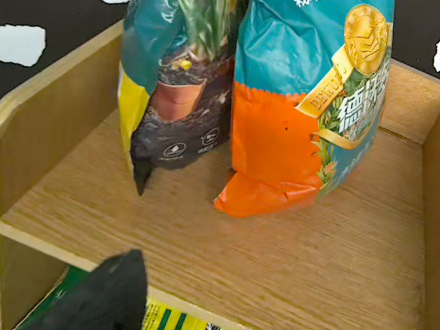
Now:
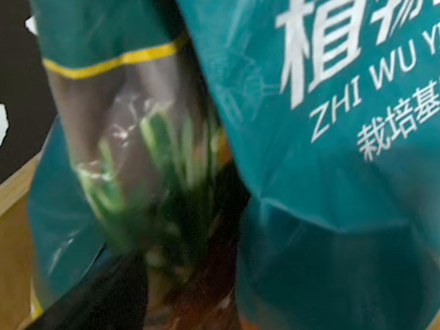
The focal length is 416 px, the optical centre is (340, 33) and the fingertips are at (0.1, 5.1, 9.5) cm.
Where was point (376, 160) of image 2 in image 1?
[301, 7]
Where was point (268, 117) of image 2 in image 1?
out of view
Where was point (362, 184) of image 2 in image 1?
[294, 11]
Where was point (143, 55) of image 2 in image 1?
out of view
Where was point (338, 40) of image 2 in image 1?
out of view
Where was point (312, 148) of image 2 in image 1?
out of view
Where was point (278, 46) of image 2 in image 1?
out of view
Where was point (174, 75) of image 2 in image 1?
out of view
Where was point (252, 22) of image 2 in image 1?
out of view
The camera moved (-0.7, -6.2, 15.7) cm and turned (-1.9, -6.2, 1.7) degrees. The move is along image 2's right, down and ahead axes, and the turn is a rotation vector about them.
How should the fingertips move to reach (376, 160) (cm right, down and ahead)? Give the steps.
Match in image 1: (301, 7)
Lens distortion: small
Corrected for the turn = (301, 7) rotated by (1.9, 6.2, -1.7) degrees = (345, -6)
Parallax in y = -6 - 160 = -166 px
Pixels from centre = -6 - 33 = -39 px
Depth = (focal length * move down - pixels from centre * move ahead) / parallax = (416 * (-6.2) - (-39) * 15.7) / (-166) = (-2579.2 - (-612.3)) / (-166) = -1966.9 / (-166) = 11.8 cm
Right of the camera: about 1.0 cm
Down from the camera: about 3.4 cm
Offset = (right, down, depth) - fingertips = (1.0, 3.4, 11.8) - (0.1, 5.1, 9.5) = (0.9, -1.7, 2.3) cm
Would the fingertips close on that exact spot? no
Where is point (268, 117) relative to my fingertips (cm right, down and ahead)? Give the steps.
Match in image 1: out of view, so can't triangulate
Depth by eye: about 9.2 cm
Right of the camera: about -1.6 cm
Down from the camera: about 1.7 cm
Offset = (right, down, depth) - fingertips = (-1.6, 1.7, 9.2) - (0.1, 5.1, 9.5) = (-1.7, -3.4, -0.3) cm
Would the fingertips close on that exact spot? no
